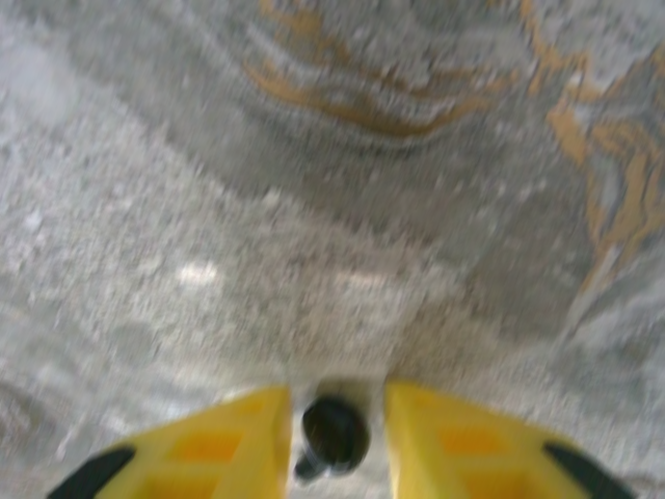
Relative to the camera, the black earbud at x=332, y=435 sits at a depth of 0.09 m.
